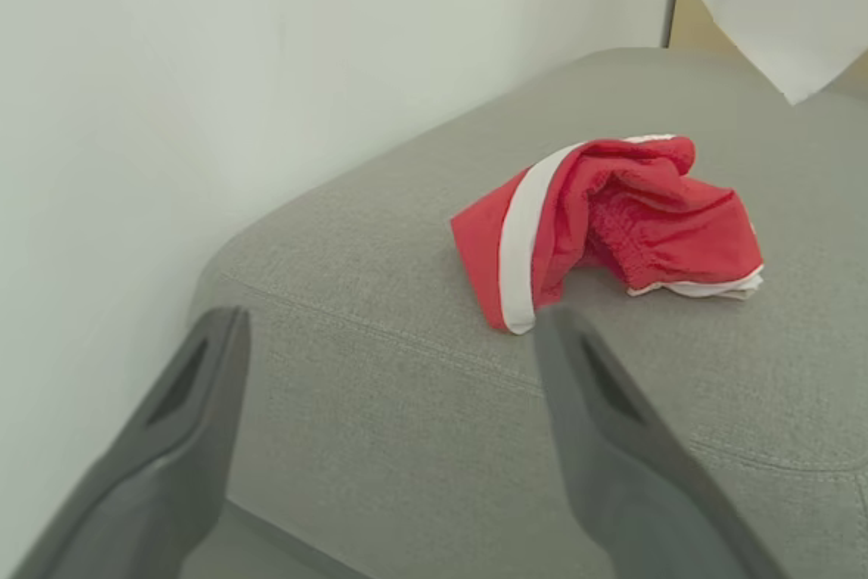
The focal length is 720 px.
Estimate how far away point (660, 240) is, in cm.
45.1
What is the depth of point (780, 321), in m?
0.46
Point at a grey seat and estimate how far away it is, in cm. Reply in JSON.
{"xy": [397, 461], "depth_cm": 50.8}
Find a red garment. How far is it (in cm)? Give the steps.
Pixel: (613, 206)
Edge pixels: (460, 252), (744, 206)
Span in the image = sqrt((744 - 460)**2 + (252 - 206)**2) = 288 px
Real span ~ 18.4 cm
Distance = focal length * real span / span in the image = 720 * 18.4 / 288 = 46.0 cm
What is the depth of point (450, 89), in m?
1.00
